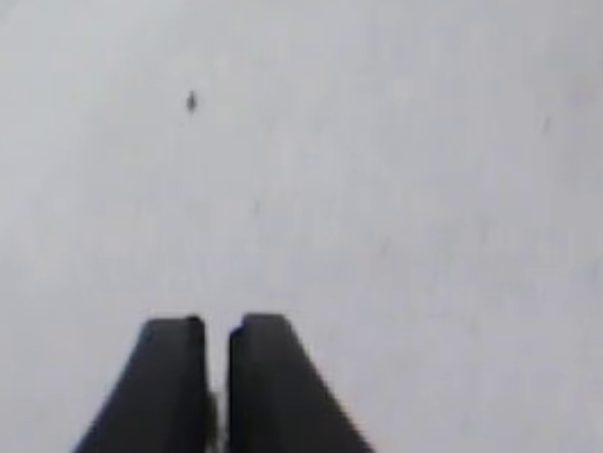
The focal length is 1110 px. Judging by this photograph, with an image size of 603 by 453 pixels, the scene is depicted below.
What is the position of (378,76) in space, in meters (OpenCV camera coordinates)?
(0.016, -0.031, 0.230)

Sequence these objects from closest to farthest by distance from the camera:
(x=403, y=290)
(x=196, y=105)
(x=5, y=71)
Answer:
1. (x=403, y=290)
2. (x=196, y=105)
3. (x=5, y=71)

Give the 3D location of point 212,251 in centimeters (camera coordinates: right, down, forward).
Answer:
(-1.9, 0.5, 24.7)

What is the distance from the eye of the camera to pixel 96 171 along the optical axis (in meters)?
0.27

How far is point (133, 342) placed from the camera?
101 millimetres

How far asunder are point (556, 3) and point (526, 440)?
7.8 cm

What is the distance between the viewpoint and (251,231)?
0.24m

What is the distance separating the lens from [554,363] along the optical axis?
0.20m

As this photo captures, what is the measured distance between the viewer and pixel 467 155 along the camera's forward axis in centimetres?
21.6

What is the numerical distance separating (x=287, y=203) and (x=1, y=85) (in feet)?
0.35

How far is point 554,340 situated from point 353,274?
0.04m

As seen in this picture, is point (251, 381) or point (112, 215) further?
point (112, 215)

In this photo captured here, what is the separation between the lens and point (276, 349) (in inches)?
4.00

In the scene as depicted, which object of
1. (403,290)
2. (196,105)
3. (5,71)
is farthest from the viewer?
(5,71)

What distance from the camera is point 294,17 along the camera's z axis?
0.24 m

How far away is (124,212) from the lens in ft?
0.87

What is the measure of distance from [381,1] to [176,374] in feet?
0.50

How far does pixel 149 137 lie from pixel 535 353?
106 mm

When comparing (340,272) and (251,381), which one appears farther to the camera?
(340,272)

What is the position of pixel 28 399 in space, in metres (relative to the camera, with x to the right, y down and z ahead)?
(-0.065, 0.041, 0.270)

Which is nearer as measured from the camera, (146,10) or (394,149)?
(394,149)

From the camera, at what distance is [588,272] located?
7.89 inches
